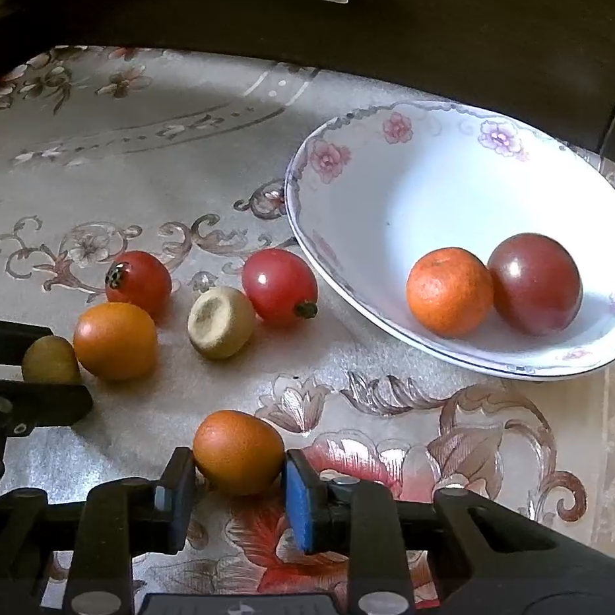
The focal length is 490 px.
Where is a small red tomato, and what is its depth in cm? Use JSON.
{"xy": [279, 283], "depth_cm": 18.1}
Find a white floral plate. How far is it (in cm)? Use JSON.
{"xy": [385, 185], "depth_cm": 22.9}
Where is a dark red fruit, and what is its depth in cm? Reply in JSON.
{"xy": [536, 277], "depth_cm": 15.3}
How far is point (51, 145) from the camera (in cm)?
28.3
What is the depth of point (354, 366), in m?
0.183
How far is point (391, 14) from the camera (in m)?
0.237
